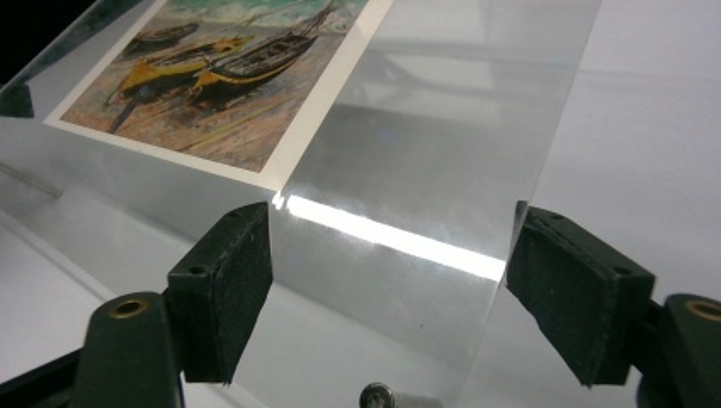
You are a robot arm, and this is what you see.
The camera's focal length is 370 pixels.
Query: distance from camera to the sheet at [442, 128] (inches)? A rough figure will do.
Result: 8 inches
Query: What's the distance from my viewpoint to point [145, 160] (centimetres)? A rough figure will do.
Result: 28 centimetres
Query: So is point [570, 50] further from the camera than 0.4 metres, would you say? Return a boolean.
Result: false
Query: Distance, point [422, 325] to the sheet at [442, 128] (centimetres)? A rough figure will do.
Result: 12 centimetres
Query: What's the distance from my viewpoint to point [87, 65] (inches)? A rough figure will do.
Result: 17 inches
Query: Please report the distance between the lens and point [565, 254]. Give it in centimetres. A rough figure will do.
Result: 8 centimetres
